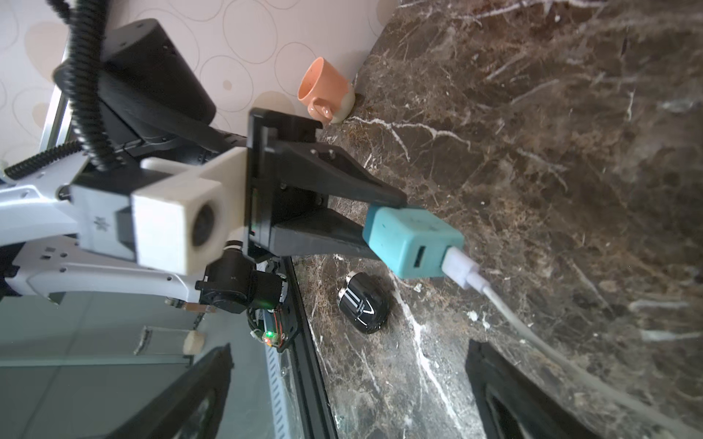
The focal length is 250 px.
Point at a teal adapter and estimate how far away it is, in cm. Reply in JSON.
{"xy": [408, 236], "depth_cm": 11.9}
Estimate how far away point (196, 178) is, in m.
0.109
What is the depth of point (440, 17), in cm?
39.9
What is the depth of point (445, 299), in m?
0.252
